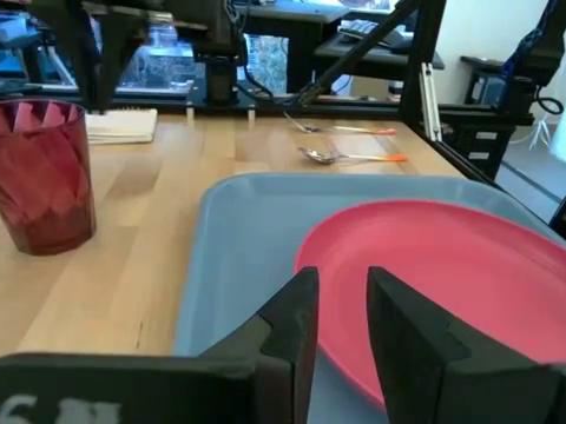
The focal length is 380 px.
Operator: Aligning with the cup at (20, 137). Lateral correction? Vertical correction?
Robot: Move 22.0 centimeters left and 1.5 centimeters up.
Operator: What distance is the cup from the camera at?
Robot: The camera is 27.8 centimeters from the cup.
